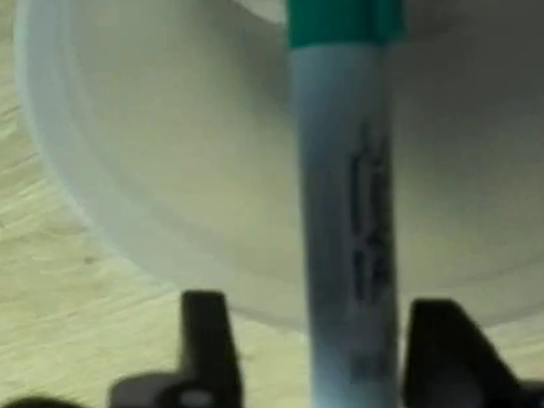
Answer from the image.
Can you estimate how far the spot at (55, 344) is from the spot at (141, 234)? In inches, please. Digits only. 6.2
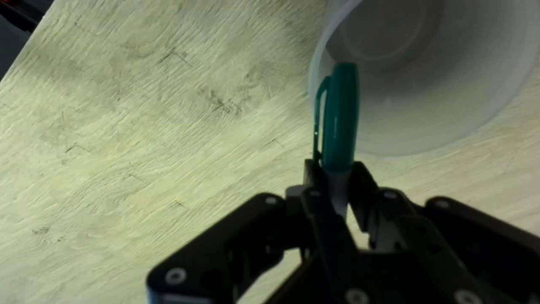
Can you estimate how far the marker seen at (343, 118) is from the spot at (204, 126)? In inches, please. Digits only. 6.9
